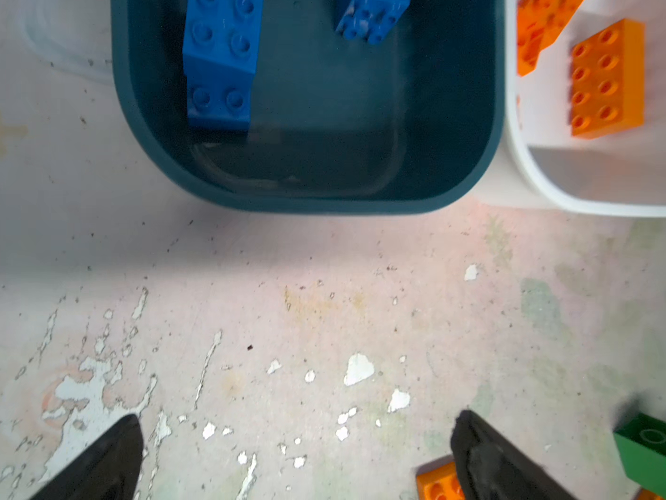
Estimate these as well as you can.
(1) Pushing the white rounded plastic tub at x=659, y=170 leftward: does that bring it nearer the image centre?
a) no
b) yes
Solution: b) yes
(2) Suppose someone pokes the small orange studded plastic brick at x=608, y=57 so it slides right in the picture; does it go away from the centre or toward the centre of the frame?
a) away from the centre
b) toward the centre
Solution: a) away from the centre
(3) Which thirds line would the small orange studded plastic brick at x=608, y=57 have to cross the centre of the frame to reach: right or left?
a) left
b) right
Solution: a) left
